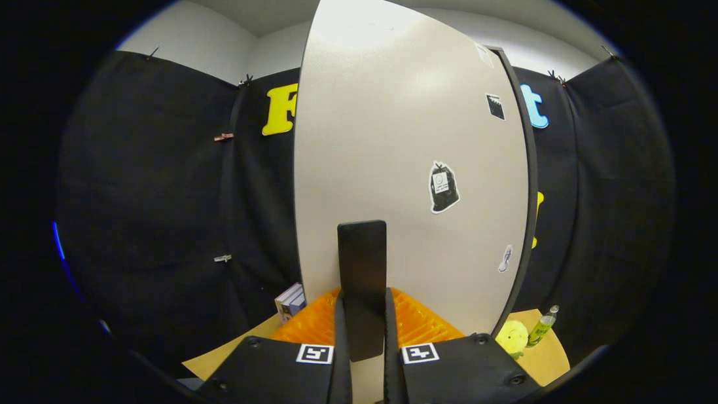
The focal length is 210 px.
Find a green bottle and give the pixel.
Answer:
(543, 327)

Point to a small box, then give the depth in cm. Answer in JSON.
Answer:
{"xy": [285, 300], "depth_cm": 50.6}

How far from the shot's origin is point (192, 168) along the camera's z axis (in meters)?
0.708

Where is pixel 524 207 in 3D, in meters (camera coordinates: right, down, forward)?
(0.238, 0.009, 0.243)

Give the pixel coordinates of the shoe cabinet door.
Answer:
(402, 154)

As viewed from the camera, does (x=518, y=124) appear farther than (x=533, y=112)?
No

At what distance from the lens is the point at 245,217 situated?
88.7cm

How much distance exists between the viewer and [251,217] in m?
0.885

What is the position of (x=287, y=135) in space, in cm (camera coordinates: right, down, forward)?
(-30.7, -32.5, 84.1)

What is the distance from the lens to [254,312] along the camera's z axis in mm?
881

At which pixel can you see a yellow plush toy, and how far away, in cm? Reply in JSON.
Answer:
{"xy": [511, 337], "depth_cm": 36.4}

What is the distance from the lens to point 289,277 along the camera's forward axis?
2.899 ft

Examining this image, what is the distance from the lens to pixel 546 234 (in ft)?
2.099

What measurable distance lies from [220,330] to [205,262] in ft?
1.345

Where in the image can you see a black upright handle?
(362, 252)

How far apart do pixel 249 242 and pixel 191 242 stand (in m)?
0.284

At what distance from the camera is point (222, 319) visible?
71.7cm

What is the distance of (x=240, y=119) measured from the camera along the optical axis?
2.919ft

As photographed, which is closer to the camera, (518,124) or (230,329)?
(518,124)

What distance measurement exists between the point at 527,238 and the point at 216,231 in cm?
107.8

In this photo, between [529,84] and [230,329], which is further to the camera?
[230,329]

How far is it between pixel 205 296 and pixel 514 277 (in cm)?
107.8
